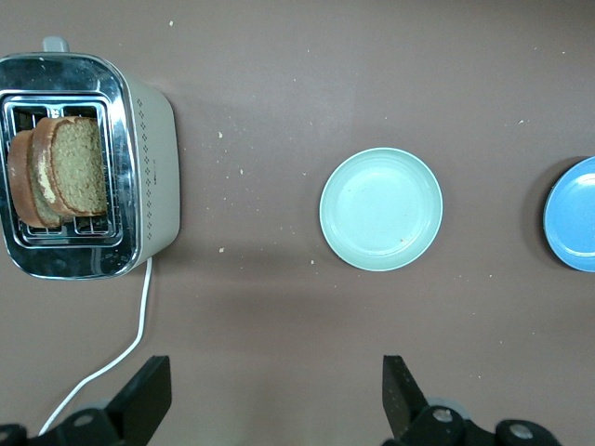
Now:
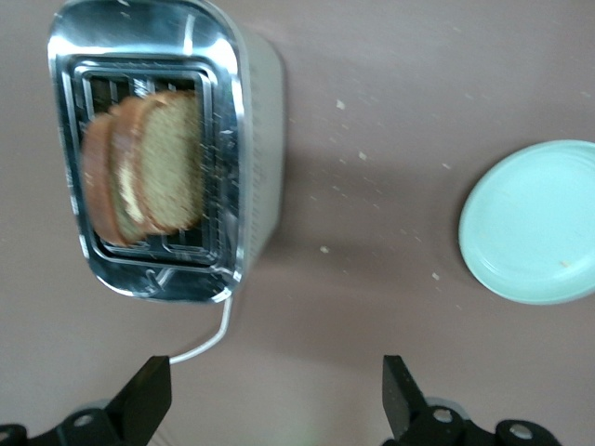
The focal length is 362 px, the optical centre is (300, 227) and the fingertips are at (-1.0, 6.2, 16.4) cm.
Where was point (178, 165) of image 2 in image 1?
[85, 167]
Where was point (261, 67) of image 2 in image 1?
[147, 102]
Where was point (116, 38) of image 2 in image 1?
[37, 82]
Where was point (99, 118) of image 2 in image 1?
[21, 132]
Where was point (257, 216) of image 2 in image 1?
[151, 207]
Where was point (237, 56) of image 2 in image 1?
[126, 92]
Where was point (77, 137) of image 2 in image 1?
[4, 152]
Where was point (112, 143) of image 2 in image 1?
[32, 146]
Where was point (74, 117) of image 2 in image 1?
[2, 137]
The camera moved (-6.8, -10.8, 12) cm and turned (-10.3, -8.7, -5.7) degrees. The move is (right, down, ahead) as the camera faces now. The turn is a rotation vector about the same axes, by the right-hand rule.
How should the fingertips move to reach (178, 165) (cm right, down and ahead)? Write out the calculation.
Same point in image 1: (85, 167)
Lens distortion: small
Corrected for the turn = (85, 167) rotated by (10.3, 8.7, 5.7) degrees = (155, 86)
Parallax in y = 86 - 165 = -79 px
Pixels from centre = 86 - 227 = -141 px
Depth = (focal length * move down - pixels from centre * move ahead) / parallax = (362 * (-10.8) - (-141) * 12) / (-79) = (-3909.6 - (-1692)) / (-79) = -2217.6 / (-79) = 28.1 cm
Right of the camera = (x - centre x) * depth / focal length = (178 - 300) * 28.1 / 362 = -9.5 cm
Down from the camera = (y - centre y) * depth / focal length = (165 - 227) * 28.1 / 362 = -4.8 cm
Offset = (right, down, depth) - fingertips = (-9.5, -4.8, 28.1) - (-1.0, 6.2, 16.4) = (-8.5, -11.0, 11.7) cm
Is that point where the fingertips would close? no
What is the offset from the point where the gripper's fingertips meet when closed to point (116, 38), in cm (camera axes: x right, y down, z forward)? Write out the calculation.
Same point in image 1: (37, 82)
Lens distortion: small
Corrected for the turn = (37, 82) rotated by (10.3, 8.7, 5.7) degrees = (111, -6)
Parallax in y = -6 - 38 = -44 px
Pixels from centre = -6 - 227 = -233 px
Depth = (focal length * move down - pixels from centre * move ahead) / parallax = (362 * (-10.8) - (-233) * 12) / (-44) = (-3909.6 - (-2796)) / (-44) = -1113.6 / (-44) = 25.3 cm
Right of the camera ≈ -13.1 cm
Down from the camera ≈ -13.4 cm
Offset = (right, down, depth) - fingertips = (-13.1, -13.4, 25.3) - (-1.0, 6.2, 16.4) = (-12.1, -19.6, 8.9) cm
Is that point where the fingertips would close? no
